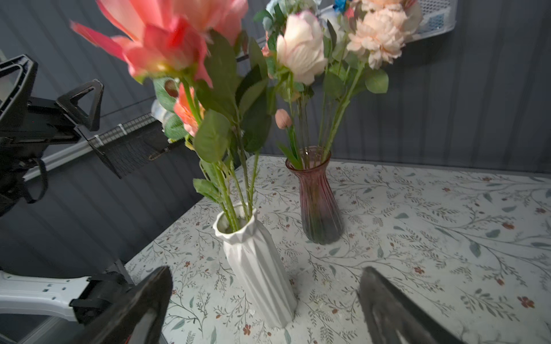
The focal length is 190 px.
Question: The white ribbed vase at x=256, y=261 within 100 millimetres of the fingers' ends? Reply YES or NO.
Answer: NO.

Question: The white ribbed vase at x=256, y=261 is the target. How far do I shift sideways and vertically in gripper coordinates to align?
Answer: 11 millimetres to the left, 159 millimetres down.

